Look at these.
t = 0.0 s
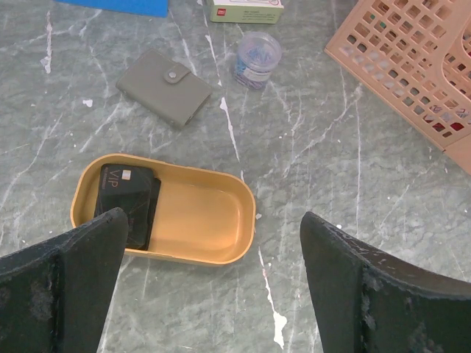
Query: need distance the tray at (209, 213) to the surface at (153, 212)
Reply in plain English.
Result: I'd say 2.6 inches.
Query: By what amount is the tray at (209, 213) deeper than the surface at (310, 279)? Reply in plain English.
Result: Estimated 9.8 inches.
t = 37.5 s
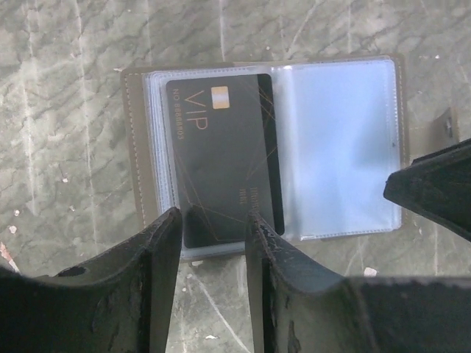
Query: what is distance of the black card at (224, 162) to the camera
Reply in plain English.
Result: Around 6.4 inches.
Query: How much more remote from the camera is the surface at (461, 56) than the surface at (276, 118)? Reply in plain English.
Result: Something like 1.1 inches.
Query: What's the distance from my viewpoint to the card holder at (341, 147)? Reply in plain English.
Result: That's 7.0 inches.
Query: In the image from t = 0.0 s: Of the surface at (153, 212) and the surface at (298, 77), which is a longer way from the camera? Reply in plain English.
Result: That would be the surface at (298, 77).
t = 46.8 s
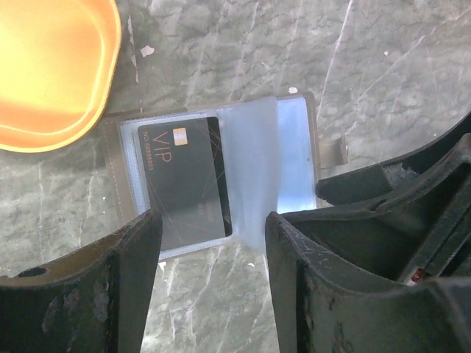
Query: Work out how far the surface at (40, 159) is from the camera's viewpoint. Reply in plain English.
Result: Approximately 7.6 inches.
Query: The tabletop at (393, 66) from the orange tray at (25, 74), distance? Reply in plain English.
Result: Best guess: 11.1 inches.
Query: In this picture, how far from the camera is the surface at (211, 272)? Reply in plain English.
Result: It's roughly 9.6 inches from the lens.
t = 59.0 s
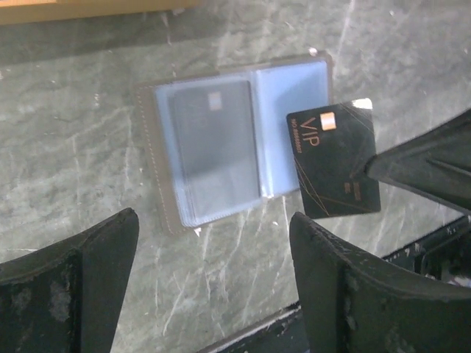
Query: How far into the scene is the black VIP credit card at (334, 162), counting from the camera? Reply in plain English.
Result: The black VIP credit card at (334, 162) sits about 8.6 inches away.
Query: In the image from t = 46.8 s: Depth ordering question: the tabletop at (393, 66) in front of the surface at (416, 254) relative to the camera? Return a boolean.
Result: false
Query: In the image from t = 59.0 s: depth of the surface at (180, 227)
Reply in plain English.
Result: 8.9 inches from the camera.
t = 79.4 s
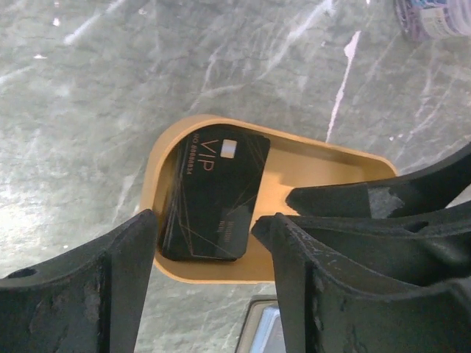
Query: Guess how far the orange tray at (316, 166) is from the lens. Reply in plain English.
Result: I'd estimate 10.1 inches.
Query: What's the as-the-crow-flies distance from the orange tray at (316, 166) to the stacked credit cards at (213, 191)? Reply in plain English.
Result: About 3.9 inches, straight-line.
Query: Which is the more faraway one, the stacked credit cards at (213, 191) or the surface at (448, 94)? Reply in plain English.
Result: Looks like the surface at (448, 94).
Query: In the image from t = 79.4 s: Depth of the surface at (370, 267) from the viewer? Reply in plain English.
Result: It's about 5.7 inches away.
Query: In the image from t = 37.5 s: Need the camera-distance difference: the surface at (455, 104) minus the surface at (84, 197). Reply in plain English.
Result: Around 1.5 inches deeper.
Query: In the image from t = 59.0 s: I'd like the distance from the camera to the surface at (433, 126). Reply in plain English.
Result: 14.0 inches.
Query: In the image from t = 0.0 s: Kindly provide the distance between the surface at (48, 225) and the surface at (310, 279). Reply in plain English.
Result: About 12.2 inches, straight-line.
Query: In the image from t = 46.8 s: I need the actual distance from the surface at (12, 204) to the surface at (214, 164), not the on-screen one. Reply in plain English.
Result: It's about 5.3 inches.
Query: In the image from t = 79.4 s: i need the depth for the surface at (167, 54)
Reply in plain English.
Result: It's about 7.6 inches away.
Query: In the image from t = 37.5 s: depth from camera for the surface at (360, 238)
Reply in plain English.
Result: Roughly 7.7 inches.
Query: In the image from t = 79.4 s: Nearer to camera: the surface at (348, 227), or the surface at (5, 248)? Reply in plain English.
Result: It's the surface at (348, 227).
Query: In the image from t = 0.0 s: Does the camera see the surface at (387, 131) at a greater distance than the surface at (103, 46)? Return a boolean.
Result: true
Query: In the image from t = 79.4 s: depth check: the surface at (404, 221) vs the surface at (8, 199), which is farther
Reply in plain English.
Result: The surface at (8, 199), I'd say.
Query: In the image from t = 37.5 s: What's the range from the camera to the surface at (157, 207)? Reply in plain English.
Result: Close to 6.7 inches.
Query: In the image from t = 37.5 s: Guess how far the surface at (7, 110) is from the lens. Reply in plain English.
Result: About 6.1 inches.
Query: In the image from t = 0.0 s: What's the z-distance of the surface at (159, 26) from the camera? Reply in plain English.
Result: I'd say 18.5 inches.
